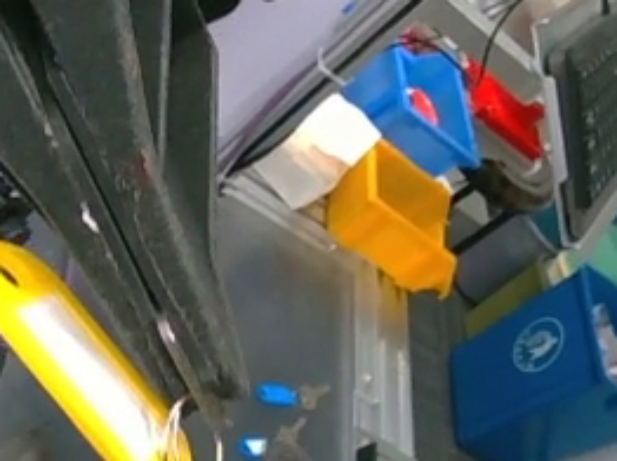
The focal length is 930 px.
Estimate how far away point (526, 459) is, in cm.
254.3
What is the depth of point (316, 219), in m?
1.078
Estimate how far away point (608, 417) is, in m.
2.337
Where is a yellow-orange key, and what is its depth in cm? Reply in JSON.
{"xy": [31, 309], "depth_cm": 14.1}
